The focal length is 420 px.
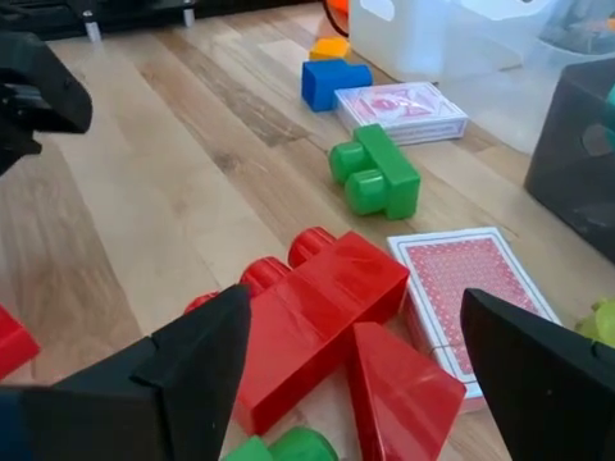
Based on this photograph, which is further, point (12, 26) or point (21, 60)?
point (12, 26)

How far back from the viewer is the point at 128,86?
0.38m

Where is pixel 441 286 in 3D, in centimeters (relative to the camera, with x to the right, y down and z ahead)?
(6.6, 2.7, 20.4)

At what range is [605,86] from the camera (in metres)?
0.24

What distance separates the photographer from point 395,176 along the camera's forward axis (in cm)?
24.7

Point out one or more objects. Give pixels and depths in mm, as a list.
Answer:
- card pack (452, 266): 213 mm
- small green brick (376, 169): 255 mm

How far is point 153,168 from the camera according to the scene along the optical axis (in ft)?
0.96

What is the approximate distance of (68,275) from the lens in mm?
222

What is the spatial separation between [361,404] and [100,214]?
0.628ft

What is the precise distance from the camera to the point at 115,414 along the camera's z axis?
49 millimetres

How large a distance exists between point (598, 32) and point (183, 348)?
505 millimetres

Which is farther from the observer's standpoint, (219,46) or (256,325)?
(219,46)

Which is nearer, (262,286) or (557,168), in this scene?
(262,286)

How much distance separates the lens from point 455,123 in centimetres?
33.0

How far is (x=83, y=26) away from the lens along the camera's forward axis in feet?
1.46

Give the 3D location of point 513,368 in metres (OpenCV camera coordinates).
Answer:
(0.041, 0.027, 0.082)

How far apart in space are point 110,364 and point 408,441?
11.0 cm

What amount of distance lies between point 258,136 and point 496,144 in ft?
0.63
